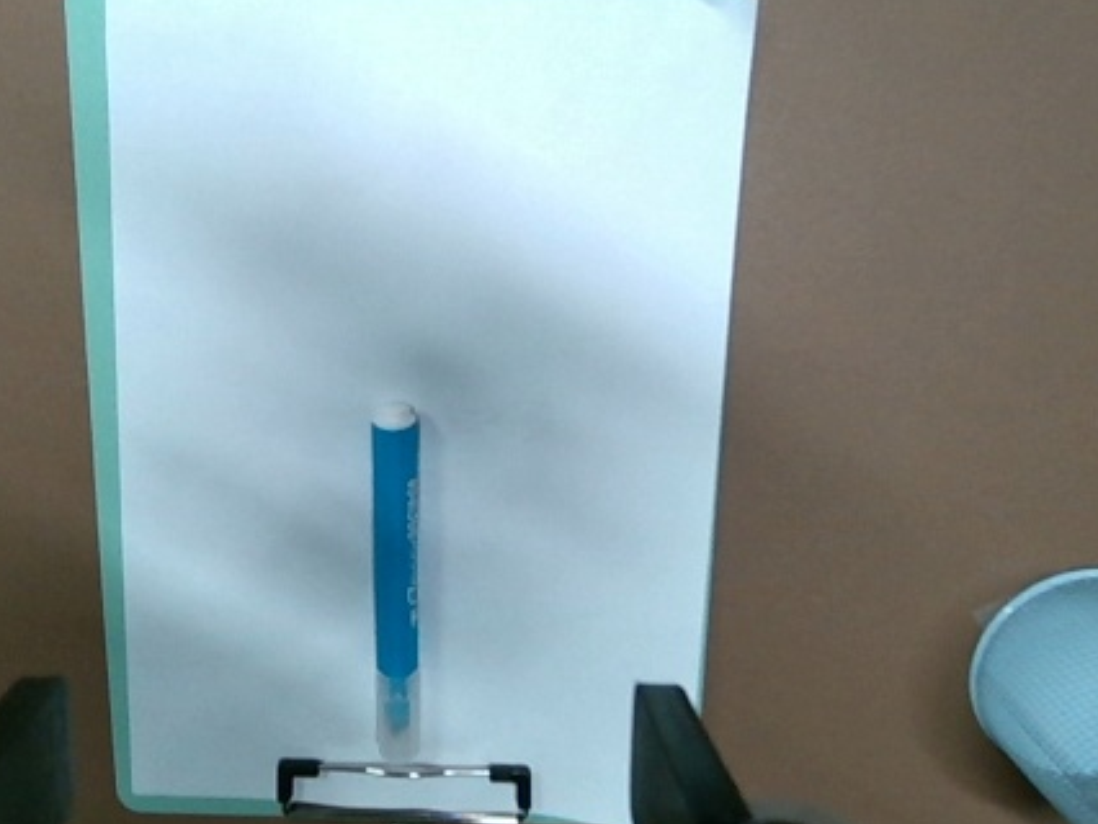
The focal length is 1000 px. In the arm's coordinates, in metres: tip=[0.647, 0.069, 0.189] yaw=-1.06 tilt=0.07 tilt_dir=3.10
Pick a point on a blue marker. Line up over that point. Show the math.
Blue marker: pixel (395, 433)
Going straight down, the gripper lands at: (409, 434)
Gap right in the picture ≈ -0.004 m
Gap up in the picture ≈ 0.000 m
Picture right, in the arm's axes = (cos(yaw), sin(yaw)) = (cos(-1.06), sin(-1.06)) = (0.489, -0.872)
Picture up, in the arm's axes = (-sin(yaw), cos(yaw)) = (0.872, 0.489)
Move = gap right × picture right + gap up × picture up = -0.004 × (0.489, -0.872) + 0.000 × (0.872, 0.489) = (-0.002, 0.003) m
New position = tip + move = (0.647, 0.069) + (-0.002, 0.003) = (0.645, 0.072) m
Distance to move = √((-0.002)² + 0.003²) = 0.004 m
Already lined up (within 0.02 m)? 0.004 < 0.02, so yes
